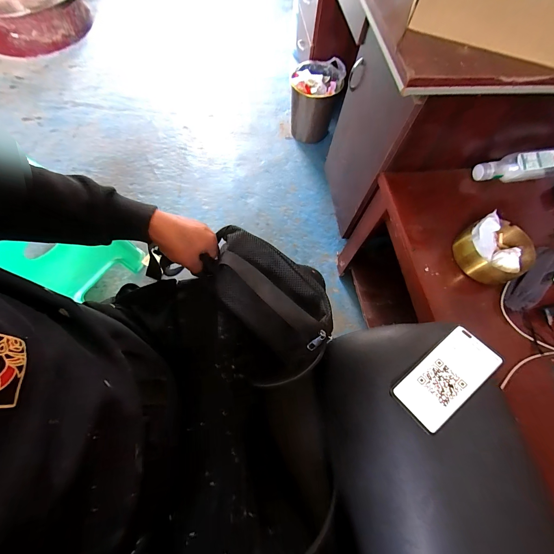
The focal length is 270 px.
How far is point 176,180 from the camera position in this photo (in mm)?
1265

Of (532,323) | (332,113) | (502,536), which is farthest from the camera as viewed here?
(332,113)

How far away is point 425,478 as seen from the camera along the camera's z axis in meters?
0.383

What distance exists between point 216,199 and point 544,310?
1.115 m

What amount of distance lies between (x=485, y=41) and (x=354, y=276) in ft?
2.146

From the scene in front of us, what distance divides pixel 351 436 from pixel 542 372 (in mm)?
393

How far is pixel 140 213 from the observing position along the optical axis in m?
0.393

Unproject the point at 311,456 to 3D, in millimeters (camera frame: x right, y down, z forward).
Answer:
(53, 278, 421)

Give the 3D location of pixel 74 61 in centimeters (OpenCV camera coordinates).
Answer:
(-114.0, -121.3, 152.5)

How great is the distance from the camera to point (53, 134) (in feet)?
4.469

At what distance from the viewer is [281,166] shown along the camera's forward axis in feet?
4.281

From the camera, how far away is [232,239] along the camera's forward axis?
469mm

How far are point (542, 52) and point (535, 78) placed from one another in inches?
4.83

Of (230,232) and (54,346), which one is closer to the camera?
(54,346)

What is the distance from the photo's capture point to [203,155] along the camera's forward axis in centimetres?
131.1

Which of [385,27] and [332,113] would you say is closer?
[385,27]

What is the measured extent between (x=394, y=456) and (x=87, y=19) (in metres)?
2.527

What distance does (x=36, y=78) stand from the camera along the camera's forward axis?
58.15 inches

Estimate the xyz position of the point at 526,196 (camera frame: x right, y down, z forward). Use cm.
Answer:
(67.0, -21.7, 73.0)

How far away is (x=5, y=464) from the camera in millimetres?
182

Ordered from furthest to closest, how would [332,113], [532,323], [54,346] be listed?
[332,113]
[532,323]
[54,346]

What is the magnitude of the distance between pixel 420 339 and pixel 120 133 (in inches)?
62.45

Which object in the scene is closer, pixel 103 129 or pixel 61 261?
pixel 61 261
